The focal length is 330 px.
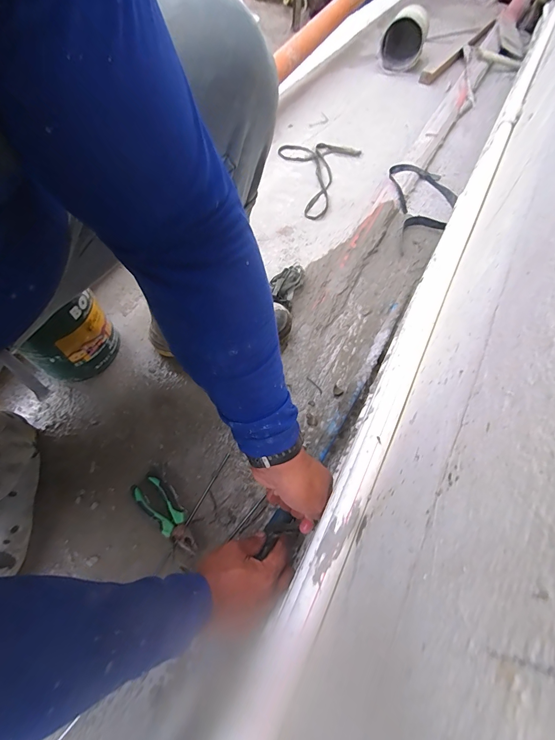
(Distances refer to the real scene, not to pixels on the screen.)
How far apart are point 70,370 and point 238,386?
1.542ft

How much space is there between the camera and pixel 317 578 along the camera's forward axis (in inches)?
11.21

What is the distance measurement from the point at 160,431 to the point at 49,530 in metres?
0.219

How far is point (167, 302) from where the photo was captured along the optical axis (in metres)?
0.280

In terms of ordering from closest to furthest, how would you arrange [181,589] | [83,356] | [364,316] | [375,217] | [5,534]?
[181,589]
[5,534]
[83,356]
[364,316]
[375,217]

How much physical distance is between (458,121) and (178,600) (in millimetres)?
1573

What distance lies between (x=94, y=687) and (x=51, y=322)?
504mm

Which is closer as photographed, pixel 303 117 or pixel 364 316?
pixel 364 316

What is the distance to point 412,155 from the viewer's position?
1030mm

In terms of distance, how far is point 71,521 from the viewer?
1.778ft

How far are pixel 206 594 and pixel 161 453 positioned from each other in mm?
297

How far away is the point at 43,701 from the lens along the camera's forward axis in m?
0.212

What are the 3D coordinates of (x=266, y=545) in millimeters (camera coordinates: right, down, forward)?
(-15, 244, 466)

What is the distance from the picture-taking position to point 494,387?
0.162 m

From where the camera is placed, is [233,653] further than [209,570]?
Yes

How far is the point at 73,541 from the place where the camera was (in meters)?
0.525

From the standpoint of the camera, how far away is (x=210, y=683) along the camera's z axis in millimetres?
444

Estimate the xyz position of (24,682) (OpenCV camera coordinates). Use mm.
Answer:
(-157, 194, 208)

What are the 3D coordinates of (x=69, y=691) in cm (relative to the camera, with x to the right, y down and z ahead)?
(-14.3, 22.0, 23.0)

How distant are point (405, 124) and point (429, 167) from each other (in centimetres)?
23.1

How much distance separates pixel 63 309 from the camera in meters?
0.555

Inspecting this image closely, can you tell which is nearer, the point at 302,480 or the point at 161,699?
the point at 302,480

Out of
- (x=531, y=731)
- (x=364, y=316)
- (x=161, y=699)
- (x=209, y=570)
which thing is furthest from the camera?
(x=364, y=316)
